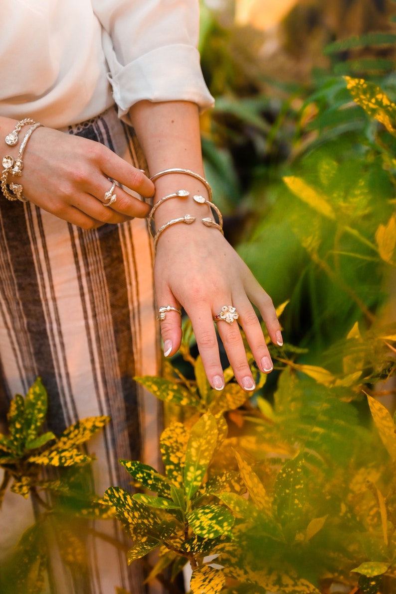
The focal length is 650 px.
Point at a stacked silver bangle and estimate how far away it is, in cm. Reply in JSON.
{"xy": [185, 194], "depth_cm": 69.2}
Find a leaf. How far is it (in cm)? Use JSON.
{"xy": [199, 452], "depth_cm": 60.4}
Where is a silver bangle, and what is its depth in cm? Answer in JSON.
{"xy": [186, 173], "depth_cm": 71.1}
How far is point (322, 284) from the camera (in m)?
0.796
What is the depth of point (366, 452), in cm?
61.1
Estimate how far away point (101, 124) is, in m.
0.749
